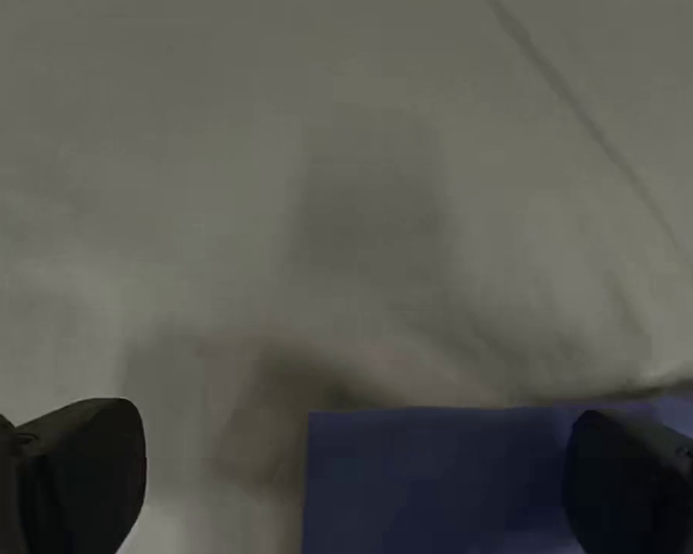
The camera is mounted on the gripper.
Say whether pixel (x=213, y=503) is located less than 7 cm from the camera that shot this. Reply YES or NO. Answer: NO
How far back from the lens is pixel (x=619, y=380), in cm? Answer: around 10.4 cm
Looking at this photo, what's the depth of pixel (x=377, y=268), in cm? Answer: around 12.7 cm
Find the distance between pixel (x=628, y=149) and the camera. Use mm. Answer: around 135 mm
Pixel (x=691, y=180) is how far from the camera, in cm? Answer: around 12.7 cm
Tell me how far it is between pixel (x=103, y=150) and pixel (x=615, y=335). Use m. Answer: around 0.203 m
